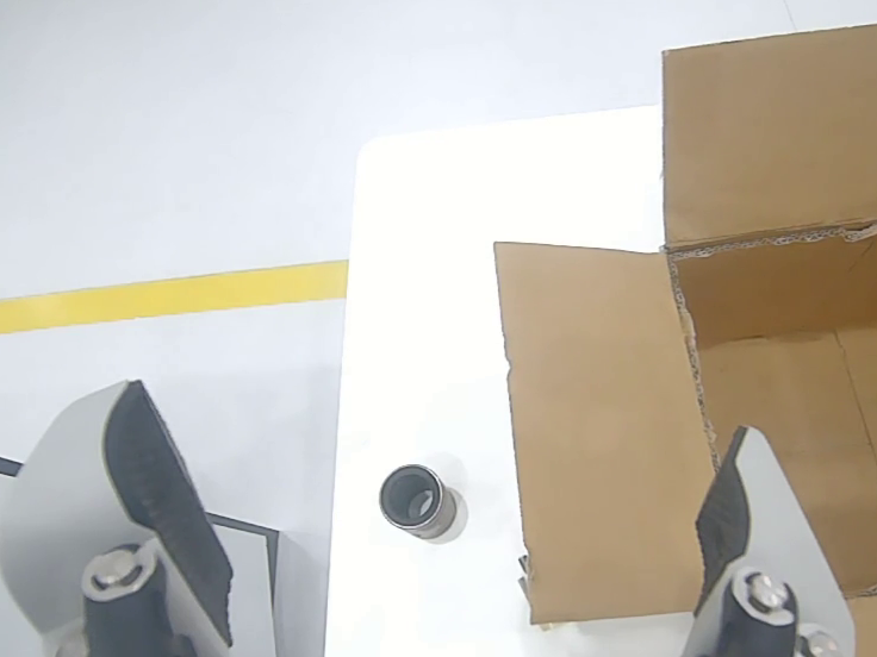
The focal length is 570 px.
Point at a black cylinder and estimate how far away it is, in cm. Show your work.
Position in the image: (420, 501)
Opposite edges: (395, 526), (441, 481)
Apparent size = sqrt((441 - 395)^2 + (526 - 481)^2) = 64 px
True size: about 4.9 cm
Depth = focal length * true size / apparent size = 570 * 4.9 / 64 = 43.6 cm
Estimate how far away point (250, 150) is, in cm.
148.9
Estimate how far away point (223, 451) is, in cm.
121.1
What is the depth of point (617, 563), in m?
0.30
